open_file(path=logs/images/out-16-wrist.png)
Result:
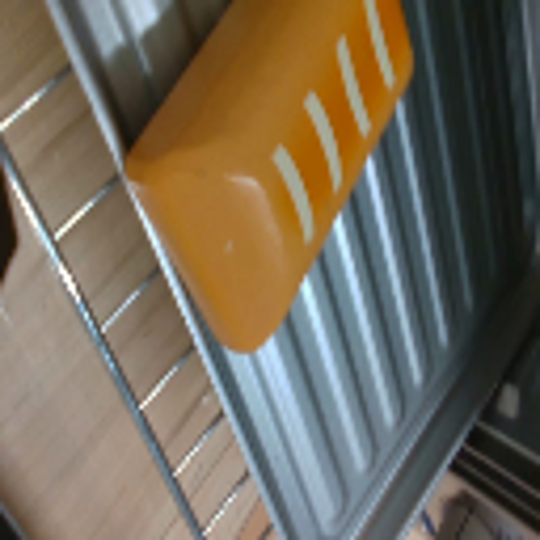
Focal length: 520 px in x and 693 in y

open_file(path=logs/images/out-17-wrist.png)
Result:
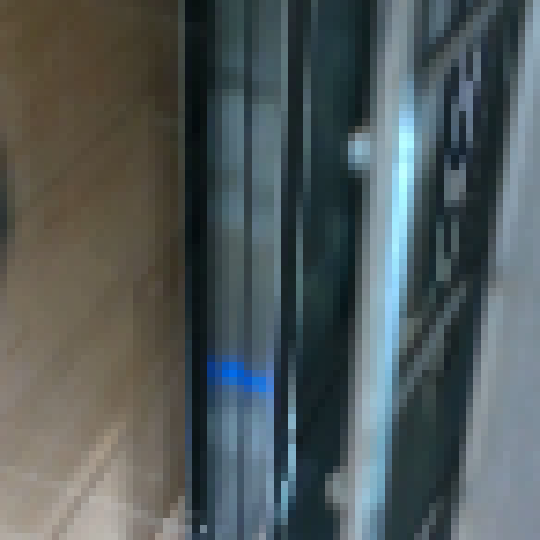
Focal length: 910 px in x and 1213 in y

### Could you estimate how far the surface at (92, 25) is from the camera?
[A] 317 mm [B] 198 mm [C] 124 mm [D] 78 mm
B

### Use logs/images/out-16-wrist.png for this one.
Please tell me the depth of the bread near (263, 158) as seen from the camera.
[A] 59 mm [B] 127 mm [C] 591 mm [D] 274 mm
B

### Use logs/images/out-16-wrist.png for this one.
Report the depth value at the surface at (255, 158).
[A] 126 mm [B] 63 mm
A

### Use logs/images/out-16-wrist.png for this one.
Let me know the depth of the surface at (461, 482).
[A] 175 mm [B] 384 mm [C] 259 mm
C

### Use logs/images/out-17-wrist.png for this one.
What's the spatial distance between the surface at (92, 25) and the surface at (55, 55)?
13 mm

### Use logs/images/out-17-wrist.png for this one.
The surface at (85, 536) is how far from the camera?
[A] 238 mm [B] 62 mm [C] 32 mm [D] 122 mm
A

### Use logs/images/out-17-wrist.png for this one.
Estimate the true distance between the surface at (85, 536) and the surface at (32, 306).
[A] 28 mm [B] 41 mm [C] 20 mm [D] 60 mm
D

